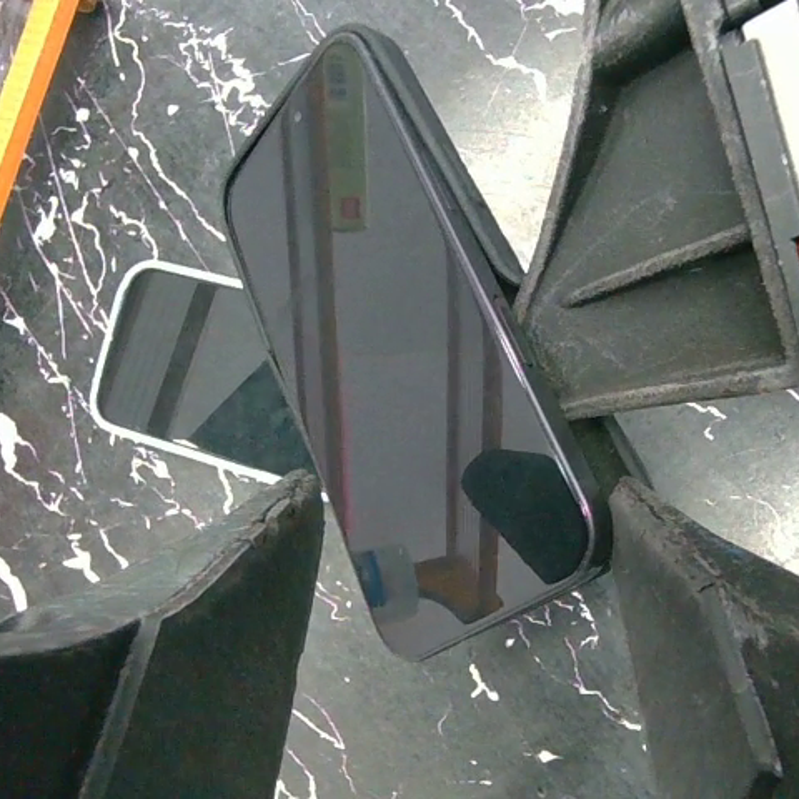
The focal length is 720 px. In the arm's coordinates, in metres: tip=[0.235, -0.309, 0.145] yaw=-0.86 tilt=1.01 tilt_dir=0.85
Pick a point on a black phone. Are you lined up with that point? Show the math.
Black phone: pixel (365, 237)
Going straight down, the gripper lands at: (466, 491)
Error right in the picture ≈ -0.026 m
Error up in the picture ≈ 0.060 m
Picture right, in the arm's axes = (cos(yaw), sin(yaw)) = (cos(-0.86), sin(-0.86)) = (0.652, -0.758)
Picture up, in the arm's axes = (-sin(yaw), cos(yaw)) = (0.758, 0.652)
Move = error right · picture right + error up · picture up = -0.026 · (0.652, -0.758) + 0.060 · (0.758, 0.652) = (0.029, 0.059) m
New position = tip + move = (0.235, -0.309) + (0.029, 0.059) = (0.264, -0.250) m
Length of the move = √(0.029² + 0.059²) = 0.066 m
Lined up (within 0.02 m)? 0.066 ≥ 0.02, so no
